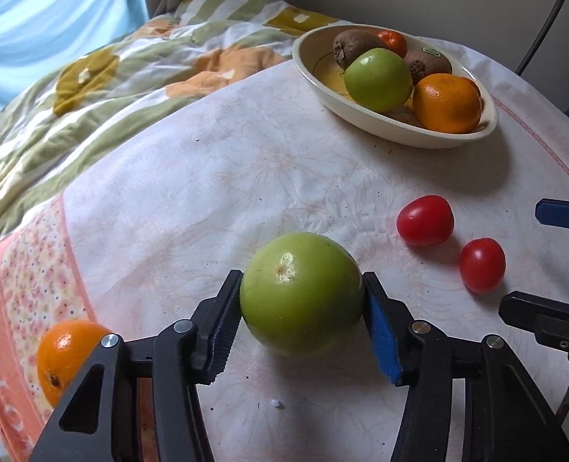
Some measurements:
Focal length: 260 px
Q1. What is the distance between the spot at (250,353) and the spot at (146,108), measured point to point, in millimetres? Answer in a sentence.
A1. Measured in 3D, the distance from the spot at (250,353) to the spot at (146,108) is 521 millimetres.

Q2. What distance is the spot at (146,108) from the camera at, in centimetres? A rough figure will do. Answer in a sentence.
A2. Measured from the camera, the spot at (146,108) is 44 centimetres away.

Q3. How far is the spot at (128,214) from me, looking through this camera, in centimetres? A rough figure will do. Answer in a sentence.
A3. The depth of the spot at (128,214) is 15 centimetres.

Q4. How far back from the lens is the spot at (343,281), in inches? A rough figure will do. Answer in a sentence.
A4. From the viewpoint of this photo, the spot at (343,281) is 4 inches away.

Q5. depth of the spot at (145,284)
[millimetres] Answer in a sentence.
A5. In this image, the depth of the spot at (145,284) is roughly 135 millimetres.

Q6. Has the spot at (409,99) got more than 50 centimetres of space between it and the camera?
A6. No

